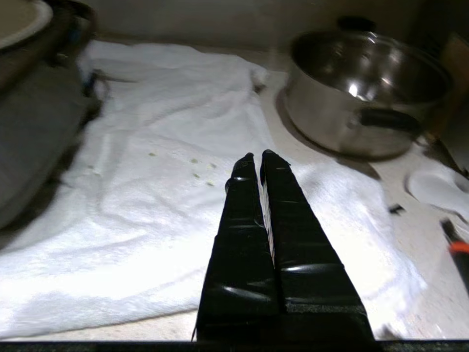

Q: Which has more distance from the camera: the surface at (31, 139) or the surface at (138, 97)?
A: The surface at (138, 97)
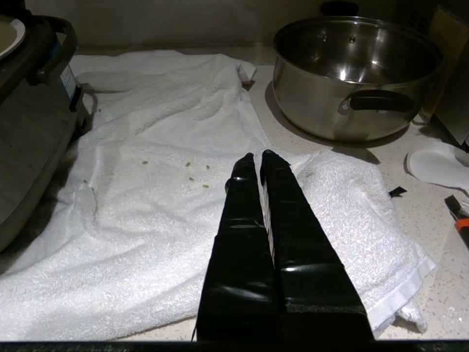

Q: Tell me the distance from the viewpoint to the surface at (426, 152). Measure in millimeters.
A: Approx. 469 millimetres
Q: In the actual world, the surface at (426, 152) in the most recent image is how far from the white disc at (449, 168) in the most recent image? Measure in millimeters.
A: Approx. 39 millimetres
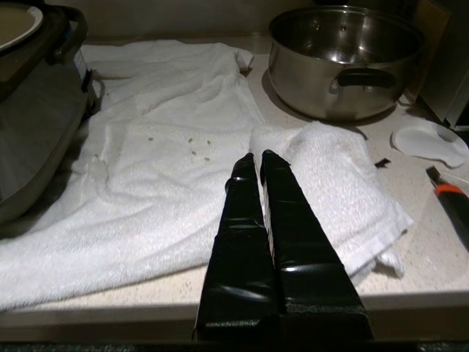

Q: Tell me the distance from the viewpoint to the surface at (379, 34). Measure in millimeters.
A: Approx. 579 millimetres
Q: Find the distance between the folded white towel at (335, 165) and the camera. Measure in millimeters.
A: Approx. 342 millimetres
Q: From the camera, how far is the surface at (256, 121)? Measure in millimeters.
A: Approx. 523 millimetres
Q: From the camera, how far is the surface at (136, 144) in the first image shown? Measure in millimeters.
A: Approx. 459 millimetres
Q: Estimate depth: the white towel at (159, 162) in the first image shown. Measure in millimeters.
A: Approx. 440 millimetres
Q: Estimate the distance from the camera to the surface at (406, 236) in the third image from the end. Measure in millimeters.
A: Approx. 396 millimetres
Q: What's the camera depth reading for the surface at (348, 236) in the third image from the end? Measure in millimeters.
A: Approx. 301 millimetres
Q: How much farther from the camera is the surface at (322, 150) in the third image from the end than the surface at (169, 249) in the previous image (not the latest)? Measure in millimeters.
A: 164 millimetres
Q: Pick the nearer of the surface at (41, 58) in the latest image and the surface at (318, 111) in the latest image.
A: The surface at (41, 58) in the latest image
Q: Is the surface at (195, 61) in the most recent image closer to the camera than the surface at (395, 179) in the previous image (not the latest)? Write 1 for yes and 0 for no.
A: 0
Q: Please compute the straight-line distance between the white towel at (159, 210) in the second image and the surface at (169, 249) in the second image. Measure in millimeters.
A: Approx. 60 millimetres
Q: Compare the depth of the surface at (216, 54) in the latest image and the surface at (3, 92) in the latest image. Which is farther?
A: The surface at (216, 54) in the latest image
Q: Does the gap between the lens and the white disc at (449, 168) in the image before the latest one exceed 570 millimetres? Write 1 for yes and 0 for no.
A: 0
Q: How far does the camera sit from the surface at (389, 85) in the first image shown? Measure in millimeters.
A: Approx. 565 millimetres
